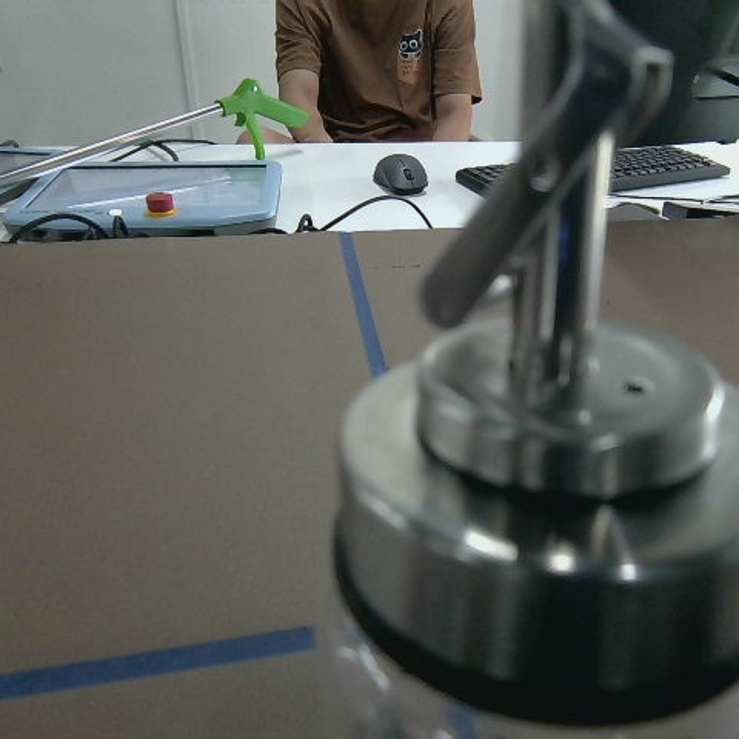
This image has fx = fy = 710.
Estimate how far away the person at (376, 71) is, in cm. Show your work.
Actual span ≈ 45.6 cm
Endpoints: (276, 71), (478, 71)
Span in pixels = 478 - 276 = 202 px
Distance = focal length × actual span / span in pixels = 710 × 45.6 / 202 = 160.3 cm
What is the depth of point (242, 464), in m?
0.339
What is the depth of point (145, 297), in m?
0.481
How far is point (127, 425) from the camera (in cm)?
35.9
